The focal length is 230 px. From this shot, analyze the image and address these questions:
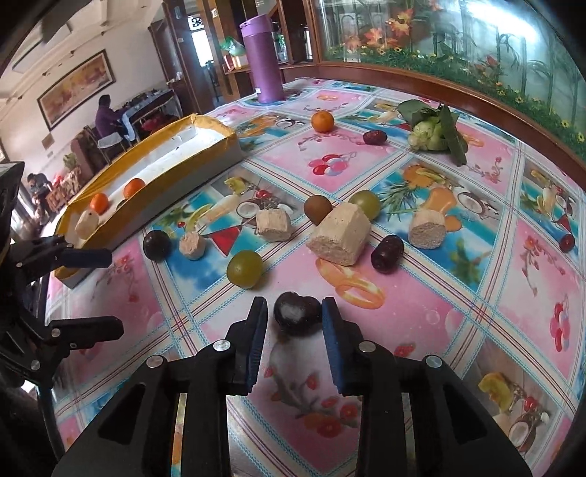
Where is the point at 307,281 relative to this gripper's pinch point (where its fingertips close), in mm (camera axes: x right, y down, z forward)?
(9, -13, 17)

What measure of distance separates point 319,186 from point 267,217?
7.4cm

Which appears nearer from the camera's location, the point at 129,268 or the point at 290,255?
the point at 290,255

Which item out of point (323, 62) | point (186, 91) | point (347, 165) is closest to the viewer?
point (347, 165)

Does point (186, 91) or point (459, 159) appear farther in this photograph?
point (186, 91)

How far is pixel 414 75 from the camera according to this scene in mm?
731

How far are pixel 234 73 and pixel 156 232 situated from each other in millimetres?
2182

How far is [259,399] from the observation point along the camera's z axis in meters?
0.103

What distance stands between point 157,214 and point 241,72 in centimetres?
215.6

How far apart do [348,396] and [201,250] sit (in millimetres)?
147

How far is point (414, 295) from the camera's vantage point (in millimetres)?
126

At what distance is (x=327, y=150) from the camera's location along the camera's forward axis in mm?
247

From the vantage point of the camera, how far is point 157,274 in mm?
171

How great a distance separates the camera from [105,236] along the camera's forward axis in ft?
0.604

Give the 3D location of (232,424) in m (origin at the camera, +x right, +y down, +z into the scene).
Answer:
(-0.033, 0.101, 0.094)

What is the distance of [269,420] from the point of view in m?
0.094

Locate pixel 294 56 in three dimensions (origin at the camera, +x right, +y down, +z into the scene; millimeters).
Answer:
(23, -1328, 1178)

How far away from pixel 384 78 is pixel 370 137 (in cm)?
106.0

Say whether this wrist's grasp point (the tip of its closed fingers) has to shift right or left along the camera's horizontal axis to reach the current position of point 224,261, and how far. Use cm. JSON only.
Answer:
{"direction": "left", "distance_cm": 5.2}

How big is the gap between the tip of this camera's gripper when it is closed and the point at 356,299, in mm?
39

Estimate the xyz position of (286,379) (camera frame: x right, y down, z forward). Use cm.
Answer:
(-0.3, 7.4, 10.9)

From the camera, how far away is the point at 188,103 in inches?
121.92

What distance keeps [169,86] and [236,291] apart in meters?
5.054

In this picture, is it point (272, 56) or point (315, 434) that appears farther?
point (272, 56)

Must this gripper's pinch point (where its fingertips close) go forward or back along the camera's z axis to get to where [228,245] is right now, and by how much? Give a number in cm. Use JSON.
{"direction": "forward", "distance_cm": 4.8}

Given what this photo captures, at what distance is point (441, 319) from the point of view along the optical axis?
0.112 meters

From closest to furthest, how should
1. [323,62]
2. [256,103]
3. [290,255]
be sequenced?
[290,255] < [256,103] < [323,62]
